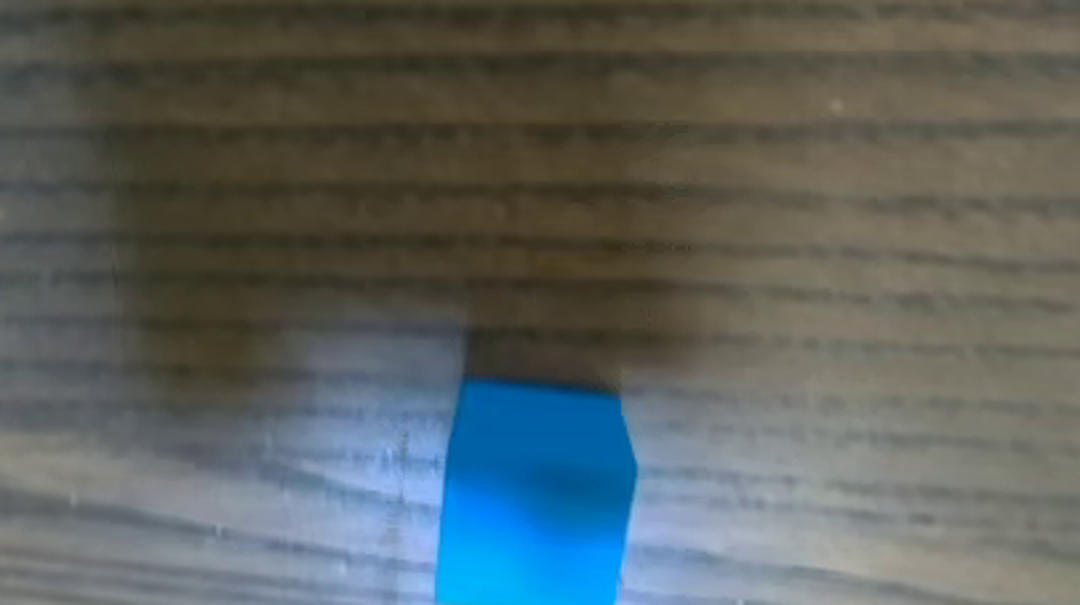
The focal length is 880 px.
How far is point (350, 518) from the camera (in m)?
0.150
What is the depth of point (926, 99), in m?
0.131
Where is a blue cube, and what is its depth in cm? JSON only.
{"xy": [540, 491], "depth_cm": 12.2}
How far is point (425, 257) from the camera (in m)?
0.136
